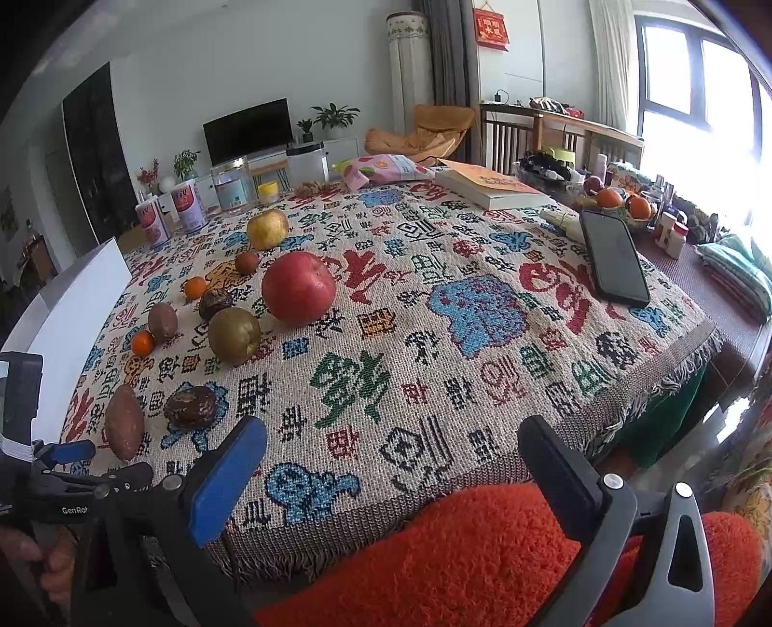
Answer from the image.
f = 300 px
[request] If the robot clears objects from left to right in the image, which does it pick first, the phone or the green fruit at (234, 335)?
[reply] the green fruit
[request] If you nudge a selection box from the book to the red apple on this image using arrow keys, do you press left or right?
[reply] left
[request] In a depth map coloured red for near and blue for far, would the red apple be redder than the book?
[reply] yes
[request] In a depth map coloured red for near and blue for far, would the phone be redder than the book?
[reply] yes
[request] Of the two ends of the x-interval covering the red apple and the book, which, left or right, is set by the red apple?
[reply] left
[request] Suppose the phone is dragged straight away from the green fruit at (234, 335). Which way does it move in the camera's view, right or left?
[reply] right
